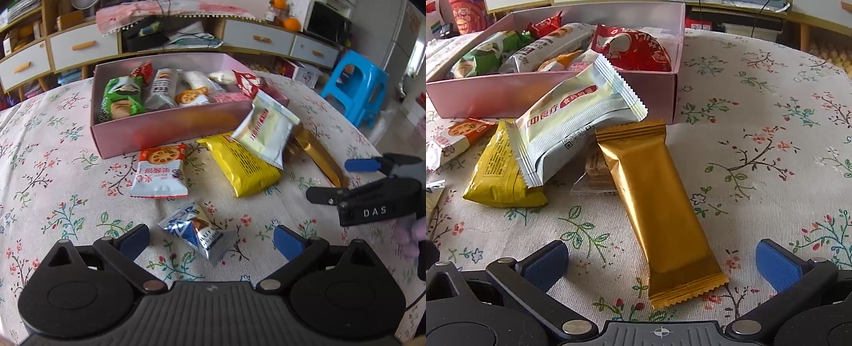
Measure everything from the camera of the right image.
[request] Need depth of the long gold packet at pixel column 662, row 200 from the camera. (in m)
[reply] 0.148m
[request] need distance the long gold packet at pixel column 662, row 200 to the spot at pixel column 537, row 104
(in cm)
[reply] 10.9cm
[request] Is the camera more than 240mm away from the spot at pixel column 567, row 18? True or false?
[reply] true
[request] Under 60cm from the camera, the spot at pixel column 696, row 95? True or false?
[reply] true
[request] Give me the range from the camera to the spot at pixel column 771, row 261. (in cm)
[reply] 10.9cm
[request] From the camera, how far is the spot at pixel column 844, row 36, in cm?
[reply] 92.4cm
